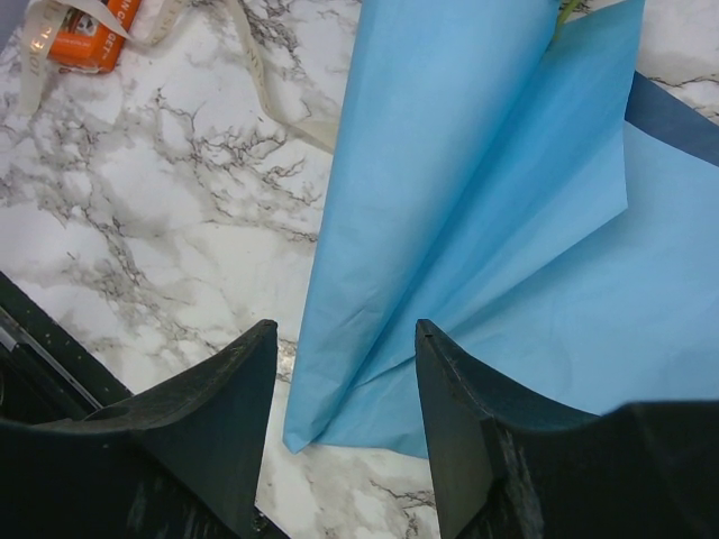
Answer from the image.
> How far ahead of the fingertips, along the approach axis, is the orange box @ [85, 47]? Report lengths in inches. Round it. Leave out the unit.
13
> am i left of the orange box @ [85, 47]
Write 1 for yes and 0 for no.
0
